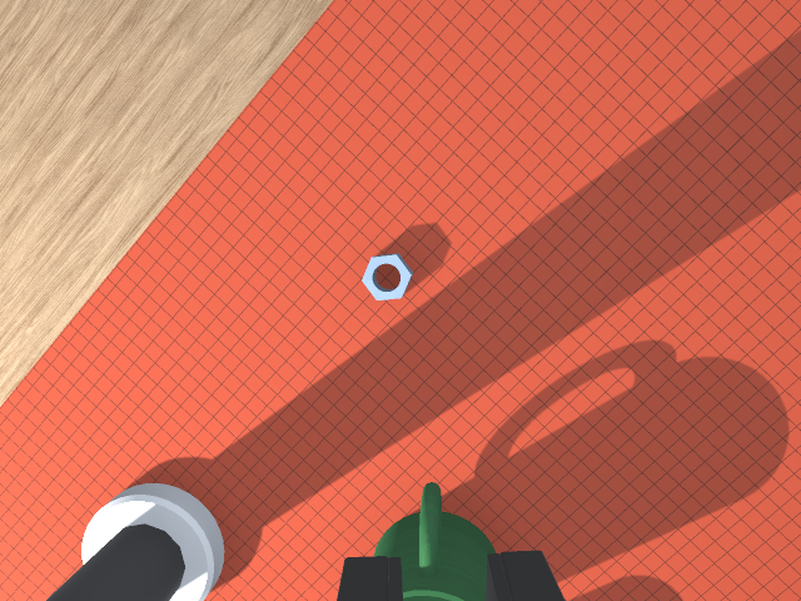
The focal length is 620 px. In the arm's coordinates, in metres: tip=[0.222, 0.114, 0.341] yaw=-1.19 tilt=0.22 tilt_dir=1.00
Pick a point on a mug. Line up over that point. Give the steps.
Mug: at (454, 552)
Where the gripper would land: (458, 336)
Gap right in the image: about -0.003 m
Gap up in the image: about -0.114 m
Image right, in the arm's axes = (cos(yaw), sin(yaw)) = (cos(-1.19), sin(-1.19)) = (0.372, -0.928)
Image up, in the arm's axes = (-sin(yaw), cos(yaw)) = (0.928, 0.372)
Move = gap right * image right + gap up * image up = -0.003 * (0.372, -0.928) + (-0.114) * (0.928, 0.372) = (-0.107, -0.040) m
Goal = tip + move = (0.222, 0.114) + (-0.107, -0.040) = (0.115, 0.074) m
Distance to move = sqrt((-0.107)^2 + (-0.040)^2) = 0.114 m
Lined up before the move (within 0.02 m)? 0.114 >= 0.02, so no
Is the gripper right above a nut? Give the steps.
Nut: at (373, 283)
Where the gripper would land: (458, 336)
Gap right in the image: about -0.050 m
Gap up in the image: about 0.035 m
Image right, in the arm's axes = (cos(yaw), sin(yaw)) = (cos(-1.19), sin(-1.19)) = (0.372, -0.928)
Image up, in the arm's axes = (-sin(yaw), cos(yaw)) = (0.928, 0.372)
Move = gap right * image right + gap up * image up = -0.050 * (0.372, -0.928) + 0.035 * (0.928, 0.372) = (0.014, 0.059) m
Goal = tip + move = (0.222, 0.114) + (0.014, 0.059) = (0.236, 0.173) m
Distance to move = sqrt(0.014^2 + 0.059^2) = 0.061 m
Lined up (within 0.02 m)? 0.061 >= 0.02, so no
